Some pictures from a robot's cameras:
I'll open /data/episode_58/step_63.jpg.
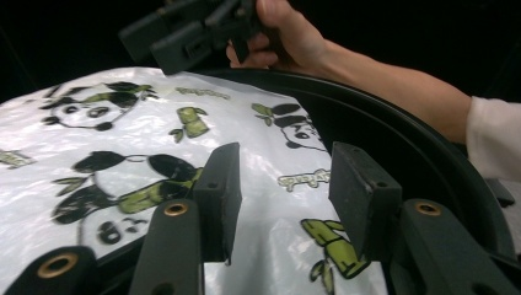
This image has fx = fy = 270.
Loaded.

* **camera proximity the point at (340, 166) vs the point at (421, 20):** the point at (340, 166)
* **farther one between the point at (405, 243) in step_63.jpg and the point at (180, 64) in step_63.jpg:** the point at (180, 64) in step_63.jpg
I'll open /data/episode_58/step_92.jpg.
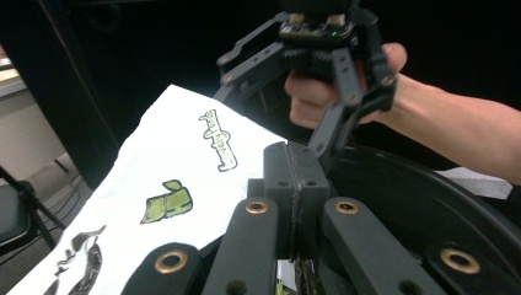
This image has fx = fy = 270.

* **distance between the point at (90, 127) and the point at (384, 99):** 1.583 metres
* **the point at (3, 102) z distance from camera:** 1.284 metres
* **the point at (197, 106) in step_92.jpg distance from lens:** 0.154 metres
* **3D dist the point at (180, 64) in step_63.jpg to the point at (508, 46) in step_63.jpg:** 1.389 metres
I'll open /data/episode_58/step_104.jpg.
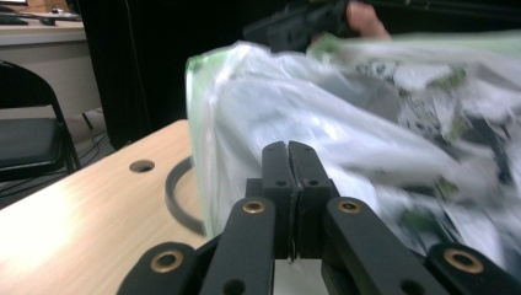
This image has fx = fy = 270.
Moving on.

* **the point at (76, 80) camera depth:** 1.523 metres
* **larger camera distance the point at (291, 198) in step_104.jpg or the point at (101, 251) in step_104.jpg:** the point at (101, 251) in step_104.jpg
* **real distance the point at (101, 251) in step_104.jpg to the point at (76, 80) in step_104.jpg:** 1.518 metres
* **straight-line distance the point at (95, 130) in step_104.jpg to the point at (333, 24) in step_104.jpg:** 2.157 metres
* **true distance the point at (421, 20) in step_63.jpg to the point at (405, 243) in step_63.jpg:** 1.249 metres
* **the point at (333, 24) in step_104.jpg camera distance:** 0.259 metres
